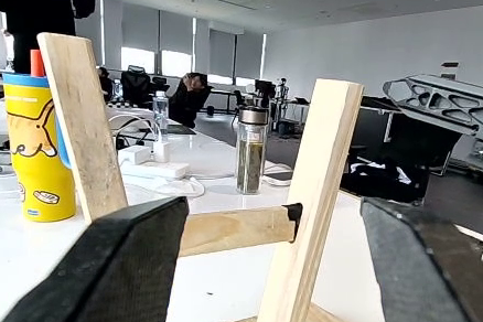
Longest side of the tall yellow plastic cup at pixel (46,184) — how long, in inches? Maybe 8.1 in.
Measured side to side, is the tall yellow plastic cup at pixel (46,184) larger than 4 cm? yes
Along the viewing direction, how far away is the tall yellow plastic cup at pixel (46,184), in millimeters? Maybe 484 mm.
